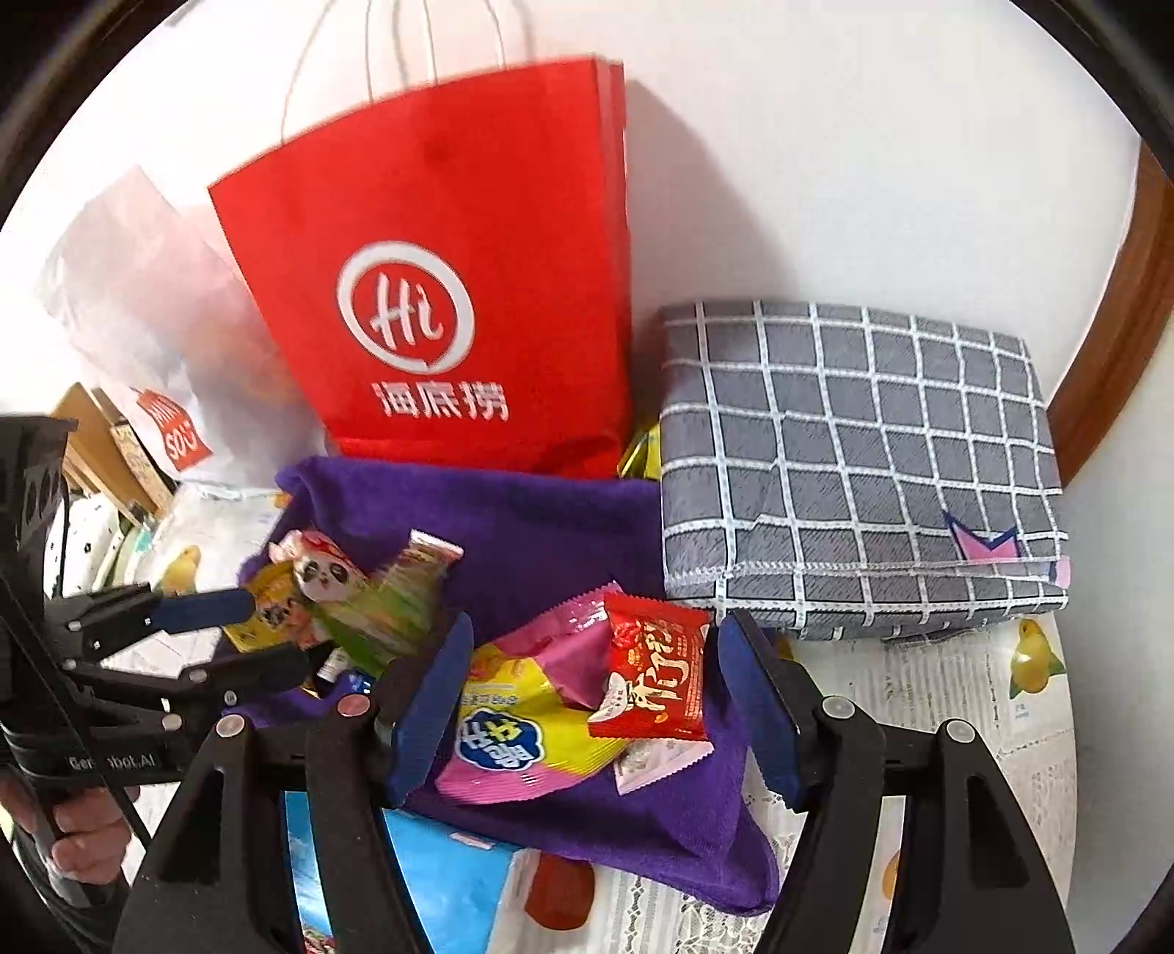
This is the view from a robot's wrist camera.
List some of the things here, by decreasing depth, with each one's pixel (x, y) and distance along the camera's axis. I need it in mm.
1. yellow snack packet: [642, 459]; 294 mm
2. purple cloth: [532, 544]; 290 mm
3. gray checkered cloth: [829, 472]; 248 mm
4. green snack packet: [392, 616]; 237 mm
5. red paper bag: [441, 271]; 188 mm
6. red snack packet: [654, 690]; 172 mm
7. pink yellow snack bag: [529, 695]; 171 mm
8. yellow snack packet: [516, 739]; 162 mm

